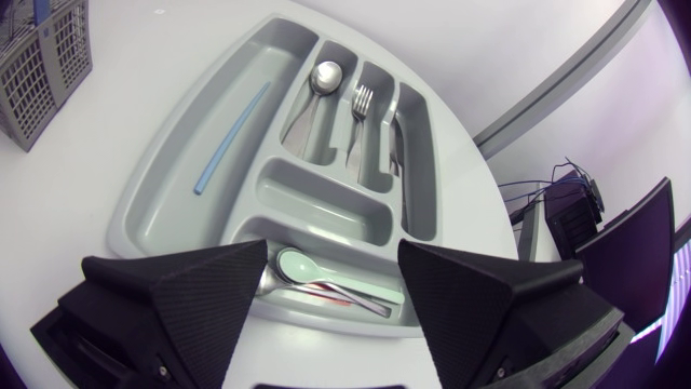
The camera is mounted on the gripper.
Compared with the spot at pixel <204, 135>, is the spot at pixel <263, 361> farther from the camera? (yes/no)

No

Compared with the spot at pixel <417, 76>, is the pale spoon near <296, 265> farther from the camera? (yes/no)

No

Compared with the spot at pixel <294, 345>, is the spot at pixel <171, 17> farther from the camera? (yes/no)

Yes

